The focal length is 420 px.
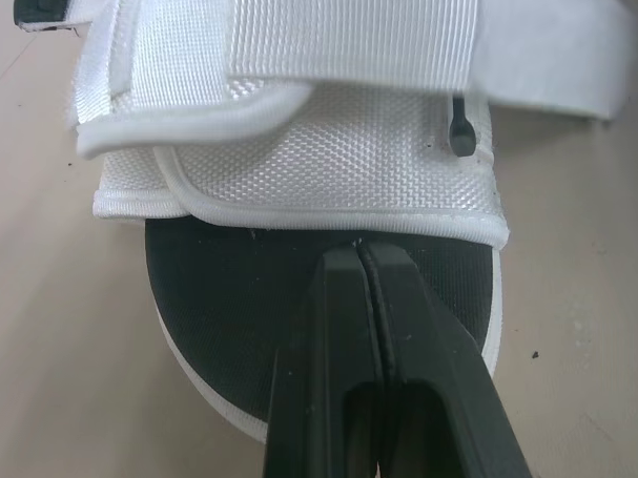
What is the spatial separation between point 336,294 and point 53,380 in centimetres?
12.6

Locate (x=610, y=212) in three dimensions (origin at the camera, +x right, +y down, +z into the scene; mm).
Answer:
(92, -8, 128)

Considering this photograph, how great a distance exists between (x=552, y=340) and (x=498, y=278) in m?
0.027

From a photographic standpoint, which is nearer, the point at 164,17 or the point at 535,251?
the point at 164,17

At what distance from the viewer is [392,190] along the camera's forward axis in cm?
9.2

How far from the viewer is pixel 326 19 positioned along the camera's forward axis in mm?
76

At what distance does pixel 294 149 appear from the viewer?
0.094 meters

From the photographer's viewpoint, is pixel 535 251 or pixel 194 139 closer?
pixel 194 139

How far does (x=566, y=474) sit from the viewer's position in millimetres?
94

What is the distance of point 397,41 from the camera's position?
76 millimetres

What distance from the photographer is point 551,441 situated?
0.099 meters

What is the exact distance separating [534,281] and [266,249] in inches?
3.14

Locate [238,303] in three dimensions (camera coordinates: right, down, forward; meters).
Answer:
(-0.019, 0.015, 0.100)

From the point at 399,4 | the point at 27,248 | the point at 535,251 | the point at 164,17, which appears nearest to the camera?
the point at 399,4

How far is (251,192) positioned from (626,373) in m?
0.104

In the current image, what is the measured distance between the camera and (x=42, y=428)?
0.134 metres

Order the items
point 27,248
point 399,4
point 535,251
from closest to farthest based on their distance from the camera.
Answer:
point 399,4 < point 535,251 < point 27,248

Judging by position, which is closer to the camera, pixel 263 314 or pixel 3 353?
pixel 263 314

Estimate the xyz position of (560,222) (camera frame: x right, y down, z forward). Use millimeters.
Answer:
(77, -5, 130)

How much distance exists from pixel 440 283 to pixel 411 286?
31 mm

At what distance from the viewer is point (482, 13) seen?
0.077 m

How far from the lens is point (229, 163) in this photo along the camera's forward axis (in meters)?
0.097

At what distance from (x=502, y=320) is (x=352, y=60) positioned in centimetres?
8.3
